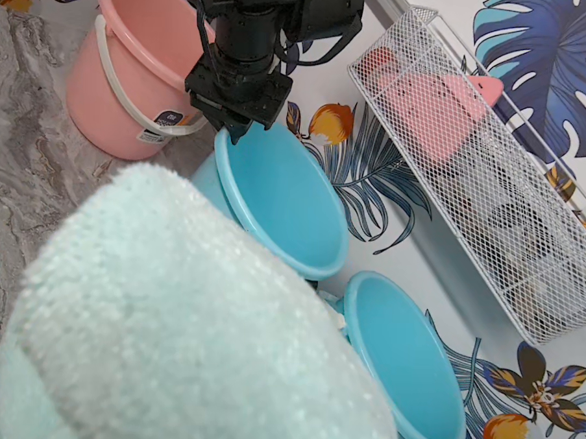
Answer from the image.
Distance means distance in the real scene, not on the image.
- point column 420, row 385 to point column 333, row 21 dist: 45.7 cm.
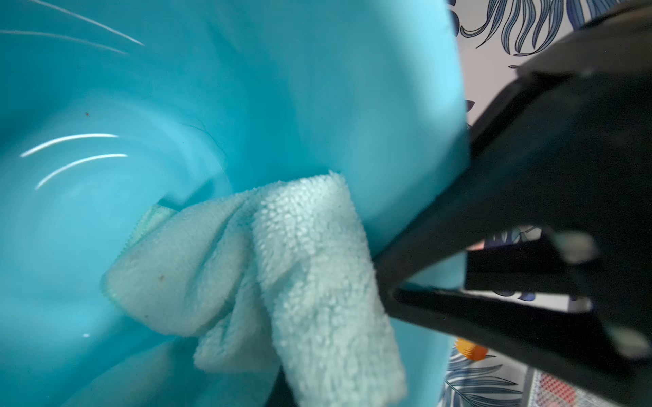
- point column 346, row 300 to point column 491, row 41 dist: 61.8 cm.
